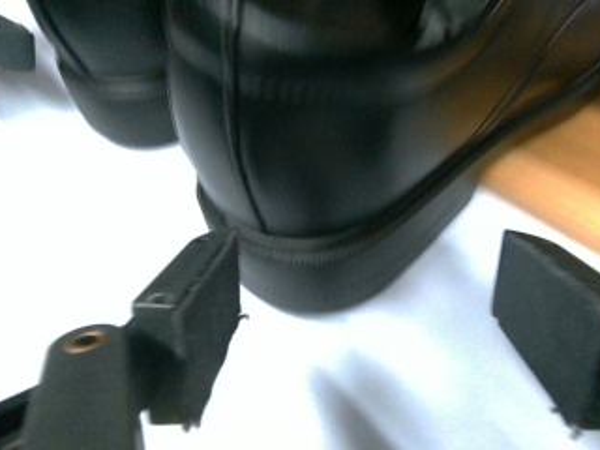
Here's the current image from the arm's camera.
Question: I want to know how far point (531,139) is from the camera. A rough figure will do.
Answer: 7 in

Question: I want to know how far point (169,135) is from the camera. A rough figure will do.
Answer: 8 in

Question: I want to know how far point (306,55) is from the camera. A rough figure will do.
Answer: 4 in

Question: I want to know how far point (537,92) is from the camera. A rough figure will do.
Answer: 6 in

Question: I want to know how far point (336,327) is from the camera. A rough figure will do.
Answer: 6 in

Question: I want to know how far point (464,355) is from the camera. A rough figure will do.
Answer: 5 in

